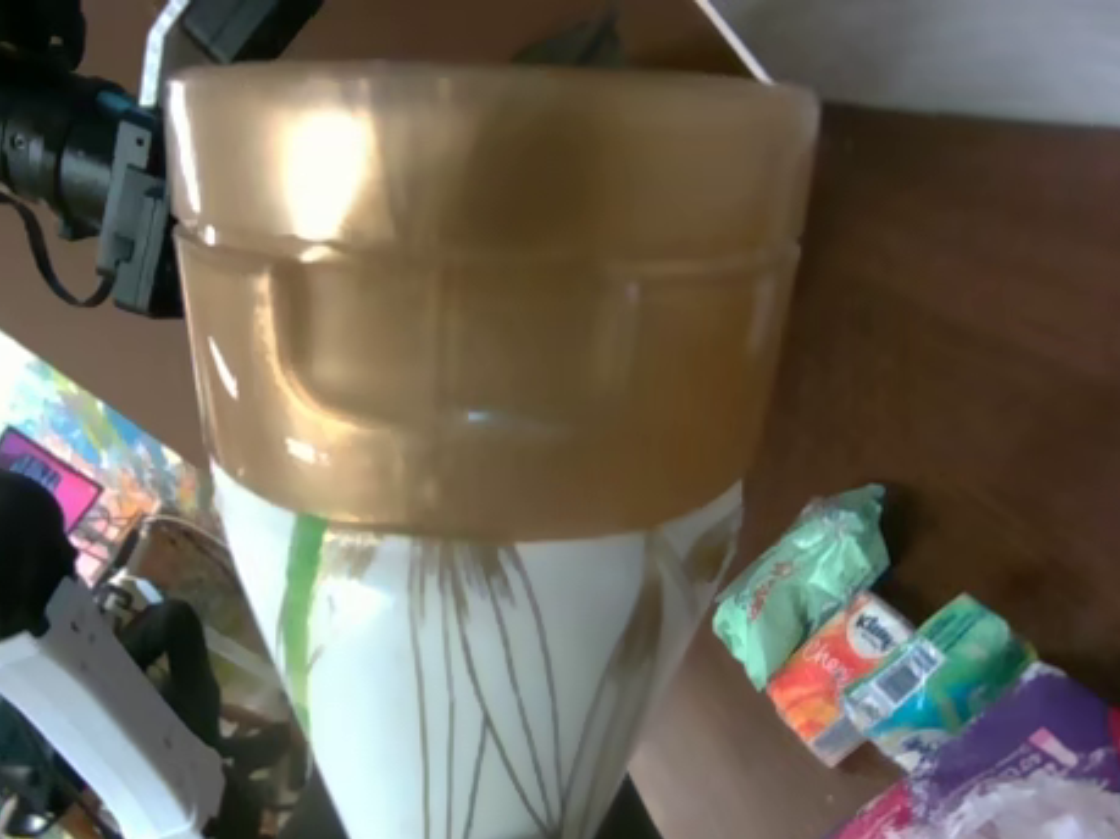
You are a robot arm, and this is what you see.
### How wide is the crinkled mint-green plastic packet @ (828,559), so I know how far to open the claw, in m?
0.046 meters.

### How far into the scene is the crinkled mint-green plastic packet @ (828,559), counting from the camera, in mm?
418 millimeters.

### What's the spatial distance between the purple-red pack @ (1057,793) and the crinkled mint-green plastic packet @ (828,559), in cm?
16.7 centimeters.

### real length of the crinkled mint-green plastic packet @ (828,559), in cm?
11.2 centimeters.

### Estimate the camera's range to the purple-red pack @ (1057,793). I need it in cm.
25.9 centimeters.

